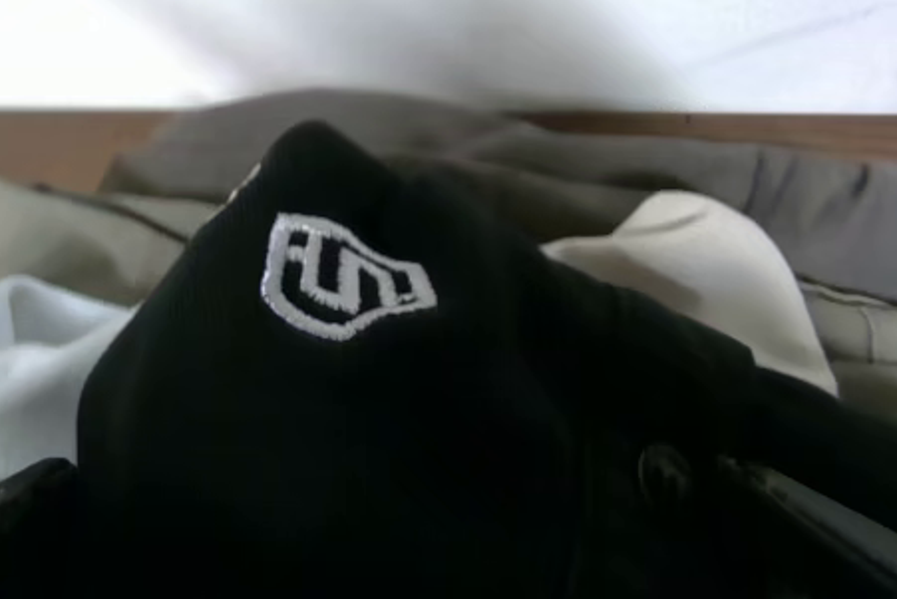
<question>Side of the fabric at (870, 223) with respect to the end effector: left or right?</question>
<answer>Right.</answer>
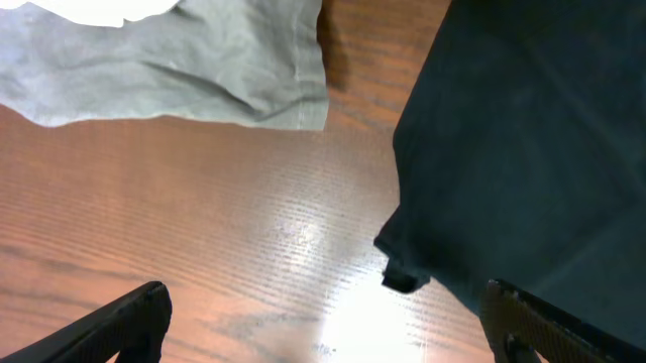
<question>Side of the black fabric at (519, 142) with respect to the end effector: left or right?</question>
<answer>Right.</answer>
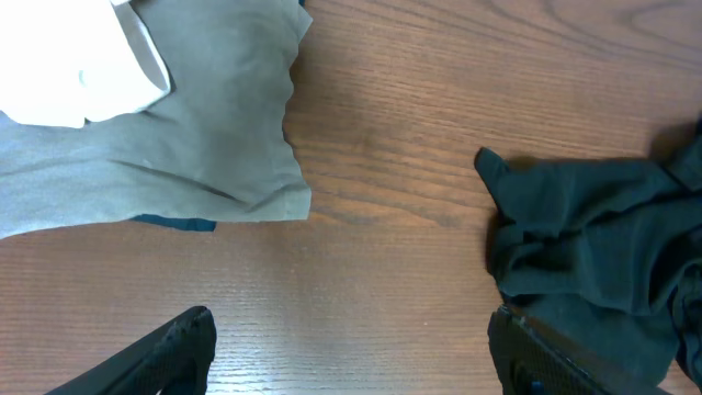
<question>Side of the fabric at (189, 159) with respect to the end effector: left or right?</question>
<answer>Left.</answer>
